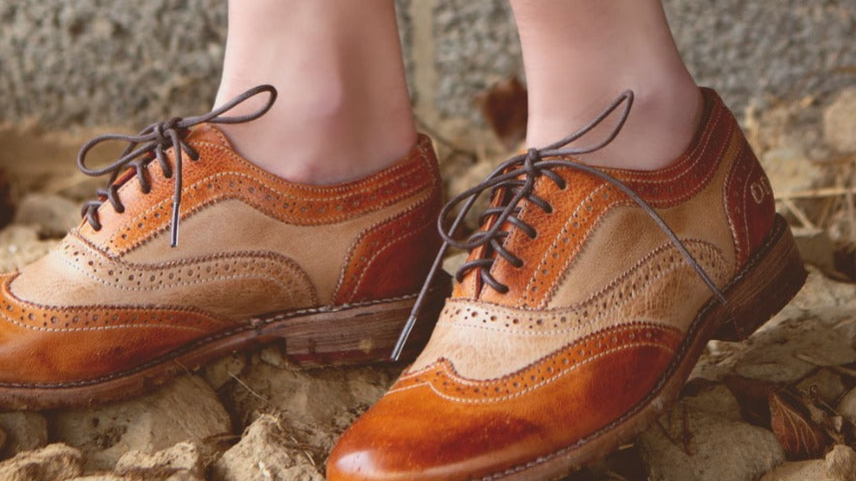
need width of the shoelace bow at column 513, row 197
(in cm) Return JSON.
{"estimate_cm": 10.8}
